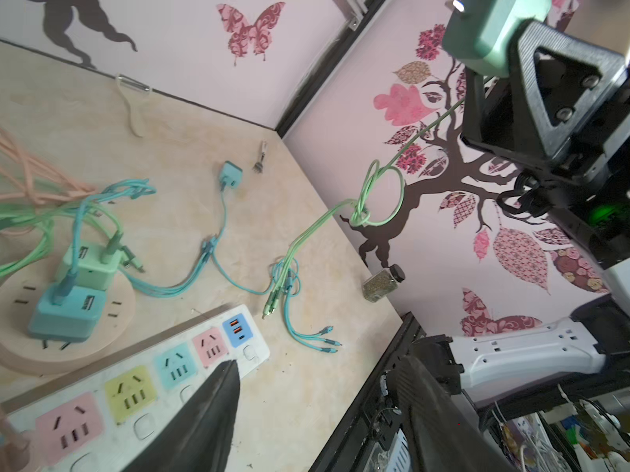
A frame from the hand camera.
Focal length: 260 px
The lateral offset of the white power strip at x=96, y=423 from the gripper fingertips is 0.18 m to the left.
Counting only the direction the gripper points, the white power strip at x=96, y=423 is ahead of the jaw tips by 0.06 m.
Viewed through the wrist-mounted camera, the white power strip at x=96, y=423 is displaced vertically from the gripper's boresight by 0.14 m down.
